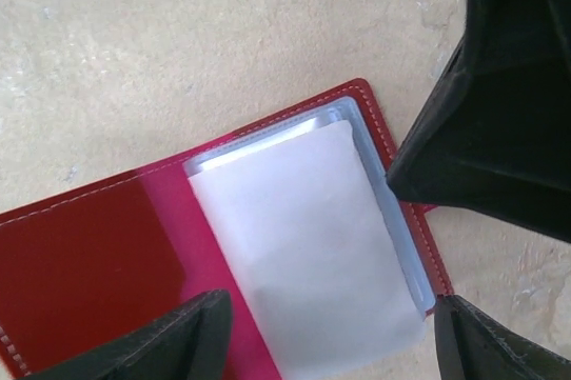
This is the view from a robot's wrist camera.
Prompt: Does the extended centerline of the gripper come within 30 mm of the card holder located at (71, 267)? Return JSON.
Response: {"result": false}

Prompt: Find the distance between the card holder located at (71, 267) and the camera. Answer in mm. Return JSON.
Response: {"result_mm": 135}

